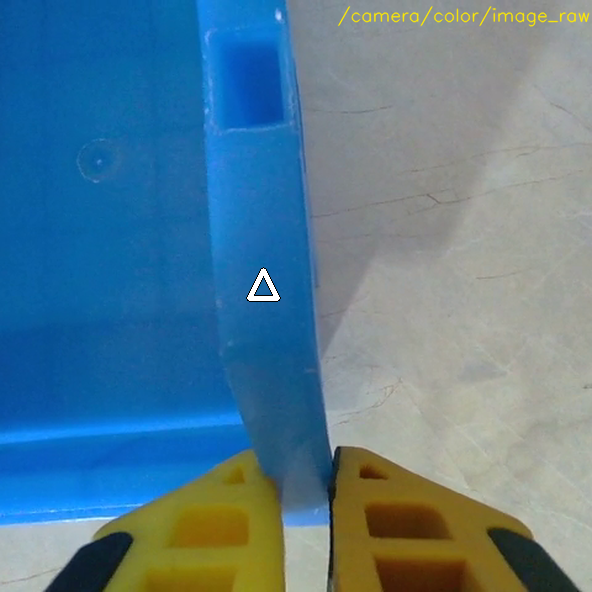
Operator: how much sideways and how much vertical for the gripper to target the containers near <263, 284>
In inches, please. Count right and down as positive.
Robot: (+0, -2)
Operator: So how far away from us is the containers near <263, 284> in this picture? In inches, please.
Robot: 2
